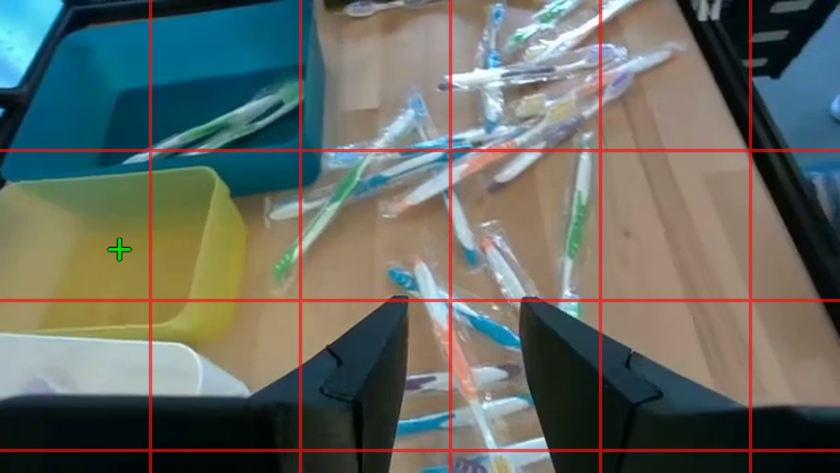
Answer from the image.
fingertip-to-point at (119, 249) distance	0.39 m
